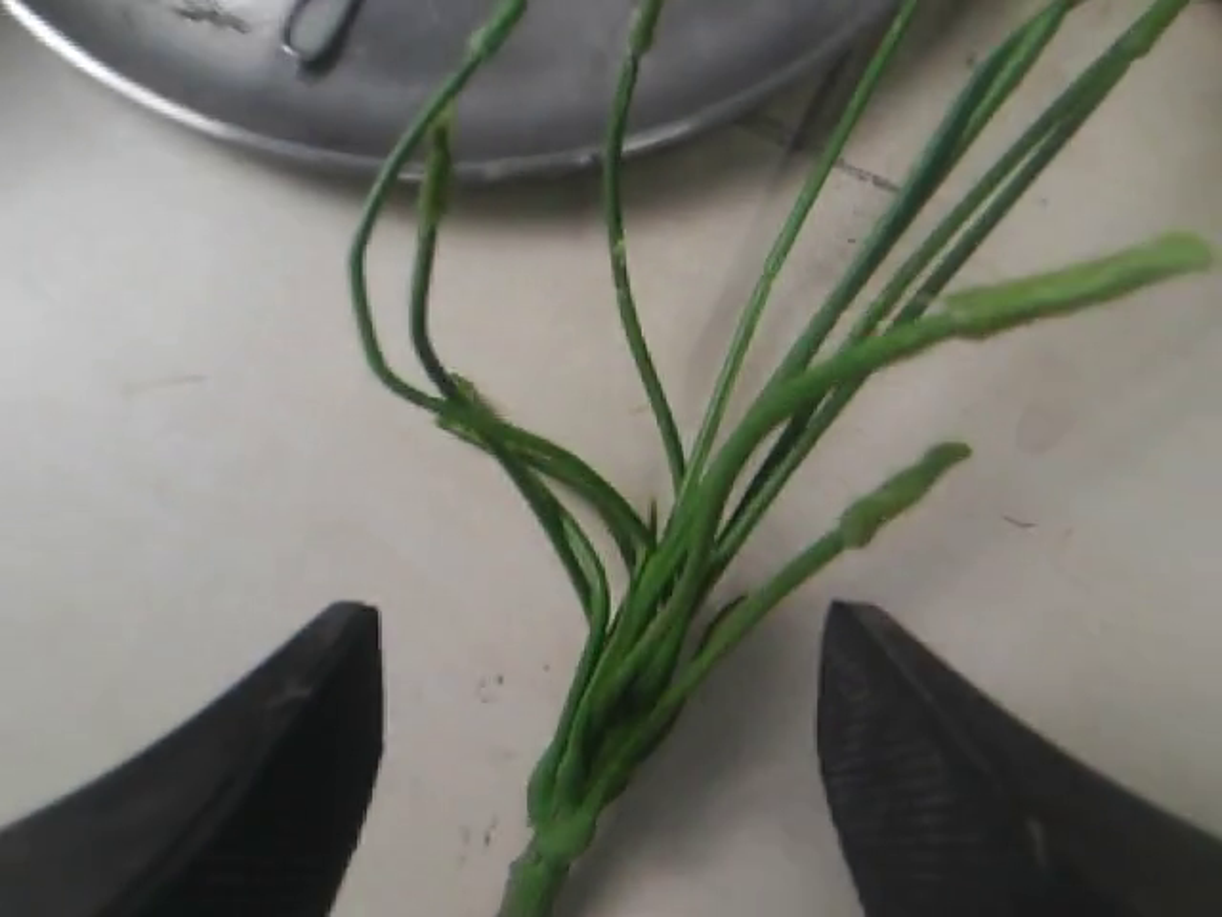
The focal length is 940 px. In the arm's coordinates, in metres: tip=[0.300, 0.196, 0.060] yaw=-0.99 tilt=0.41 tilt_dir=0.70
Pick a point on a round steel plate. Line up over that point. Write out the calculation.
Round steel plate: pixel (205, 62)
Where the gripper would land: (615, 597)
Offset right in the image ≈ -0.095 m
Offset up in the image ≈ 0.114 m
Image right, in the arm's axes = (cos(yaw), sin(yaw)) = (cos(-0.99), sin(-0.99)) = (0.549, -0.836)
Image up, in the arm's axes = (-sin(yaw), cos(yaw)) = (0.836, 0.549)
Move = offset right * image right + offset up * image up = -0.095 * (0.549, -0.836) + 0.114 * (0.836, 0.549) = (0.043, 0.142) m
New position = tip + move = (0.300, 0.196) + (0.043, 0.142) = (0.343, 0.338) m
Length of the move = sqrt(0.043^2 + 0.142^2) = 0.148 m
Lined up before moving (within 0.02 m)? 0.148 >= 0.02, so no
